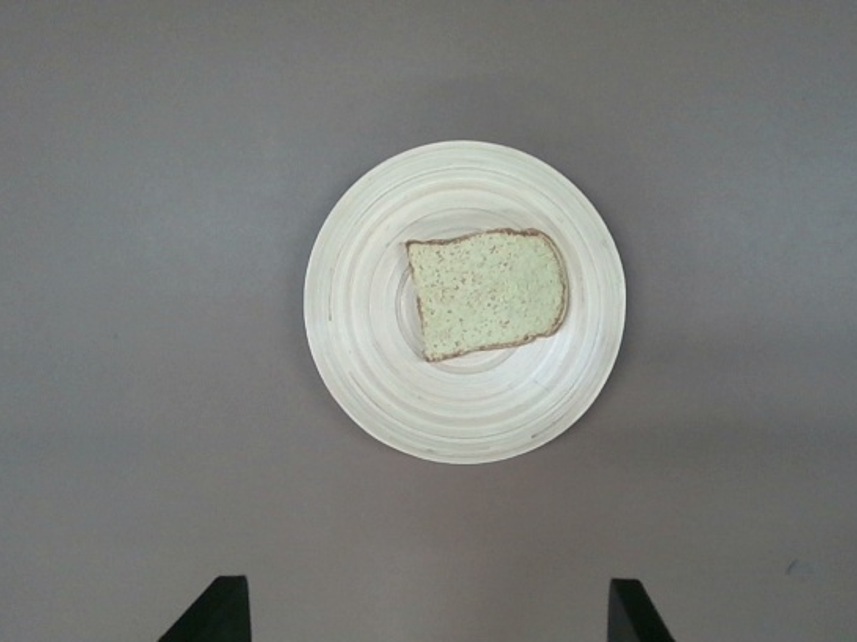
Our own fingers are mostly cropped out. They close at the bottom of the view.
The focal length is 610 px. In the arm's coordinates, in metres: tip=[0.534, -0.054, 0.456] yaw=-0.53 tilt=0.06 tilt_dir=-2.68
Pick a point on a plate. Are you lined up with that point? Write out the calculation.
Plate: pixel (478, 408)
Spot straight below the gripper: (472, 383)
Offset right in the image ≈ 0.005 m
Offset up in the image ≈ -0.025 m
Image right, in the arm's axes = (cos(yaw), sin(yaw)) = (cos(-0.53), sin(-0.53)) = (0.863, -0.506)
Image up, in the arm's axes = (-sin(yaw), cos(yaw)) = (0.506, 0.863)
Move = offset right · image right + offset up · image up = 0.005 · (0.863, -0.506) + (-0.025) · (0.506, 0.863) = (-0.008, -0.024) m
Target = tip + move = (0.534, -0.054) + (-0.008, -0.024) = (0.526, -0.078) m
Length of the move = √((-0.008)² + (-0.024)²) = 0.025 m
Lined up (within 0.02 m)? 0.025 ≥ 0.02, so no
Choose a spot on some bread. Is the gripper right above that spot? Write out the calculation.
Bread: pixel (491, 287)
Spot straight below the gripper: (472, 383)
Offset right in the image ≈ 0.020 m
Offset up in the image ≈ 0.094 m
Image right, in the arm's axes = (cos(yaw), sin(yaw)) = (cos(-0.53), sin(-0.53)) = (0.863, -0.506)
Image up, in the arm's axes = (-sin(yaw), cos(yaw)) = (0.506, 0.863)
Move = offset right · image right + offset up · image up = 0.020 · (0.863, -0.506) + 0.094 · (0.506, 0.863) = (0.065, 0.071) m
Target = tip + move = (0.534, -0.054) + (0.065, 0.071) = (0.599, 0.017) m
Length of the move = √(0.065² + 0.071²) = 0.096 m
Lined up (within 0.02 m)? 0.096 ≥ 0.02, so no
